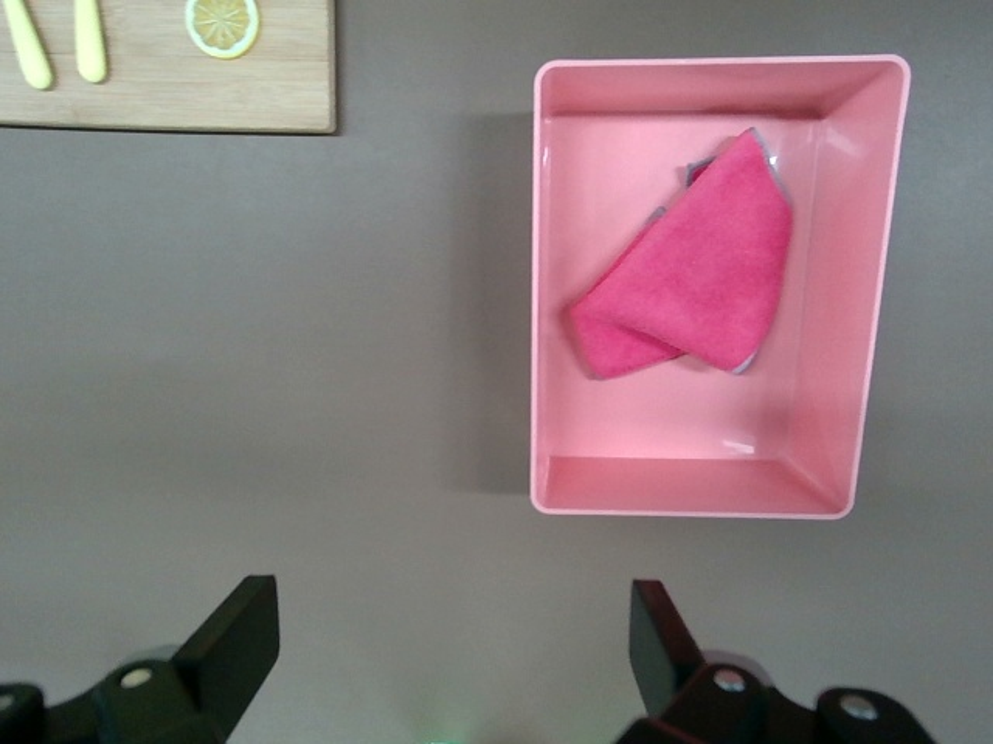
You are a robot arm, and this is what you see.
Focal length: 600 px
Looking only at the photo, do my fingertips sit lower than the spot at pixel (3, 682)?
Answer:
no
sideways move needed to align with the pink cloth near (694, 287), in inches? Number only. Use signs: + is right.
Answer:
+6.8
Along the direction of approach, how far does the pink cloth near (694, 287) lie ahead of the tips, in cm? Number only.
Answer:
33.6
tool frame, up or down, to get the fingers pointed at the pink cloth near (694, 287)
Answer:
up
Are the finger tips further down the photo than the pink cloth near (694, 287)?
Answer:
yes
